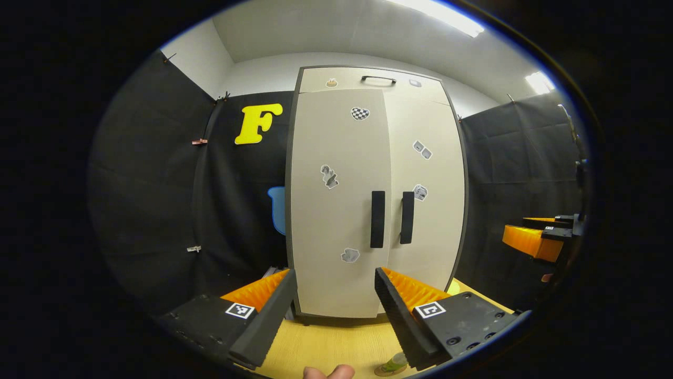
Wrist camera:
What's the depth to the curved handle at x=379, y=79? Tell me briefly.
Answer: From the viewpoint of this photo, the curved handle at x=379, y=79 is 45.1cm away.
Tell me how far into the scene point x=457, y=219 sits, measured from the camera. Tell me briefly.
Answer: Point x=457, y=219 sits 40.5cm from the camera.
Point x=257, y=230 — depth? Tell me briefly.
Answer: The distance from the camera to point x=257, y=230 is 88.7cm.
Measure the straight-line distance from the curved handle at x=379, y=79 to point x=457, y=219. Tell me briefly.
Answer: Measured in 3D, the distance from the curved handle at x=379, y=79 to point x=457, y=219 is 58.7cm.
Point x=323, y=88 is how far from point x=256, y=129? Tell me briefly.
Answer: Taking depth into account, point x=256, y=129 and point x=323, y=88 are 65.2cm apart.
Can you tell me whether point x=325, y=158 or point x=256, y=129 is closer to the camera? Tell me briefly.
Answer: Between point x=325, y=158 and point x=256, y=129, the one more in the foreground is point x=325, y=158.
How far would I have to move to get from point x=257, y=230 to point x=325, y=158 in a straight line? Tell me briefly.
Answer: In the real scene, point x=257, y=230 and point x=325, y=158 are separated by 73.7cm, point to point.
